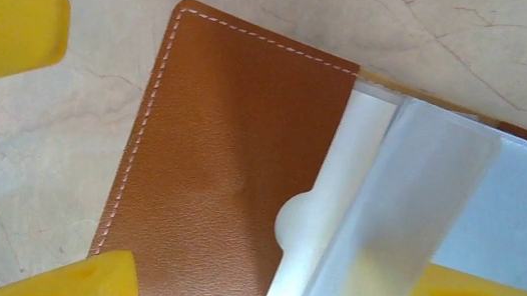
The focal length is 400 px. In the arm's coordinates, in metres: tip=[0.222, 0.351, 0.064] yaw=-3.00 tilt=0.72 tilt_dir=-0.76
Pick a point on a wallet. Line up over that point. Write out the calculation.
Wallet: at (244, 103)
Spot straight below the gripper: (298, 241)
Gap right in the image: about -0.009 m
Gap up in the image: about 0.043 m
Image right, in the arm's axes = (cos(yaw), sin(yaw)) = (cos(-3.00), sin(-3.00)) = (-0.990, -0.141)
Image up, in the arm's axes = (-sin(yaw), cos(yaw)) = (0.141, -0.990)
Move = gap right * image right + gap up * image up = -0.009 * (-0.990, -0.141) + 0.043 * (0.141, -0.990) = (0.015, -0.041) m
Goal = tip + move = (0.222, 0.351) + (0.015, -0.041) = (0.237, 0.310) m
Distance to move = sqrt(0.015^2 + (-0.041)^2) = 0.044 m
Already lined up (within 0.02 m)? 0.044 >= 0.02, so no
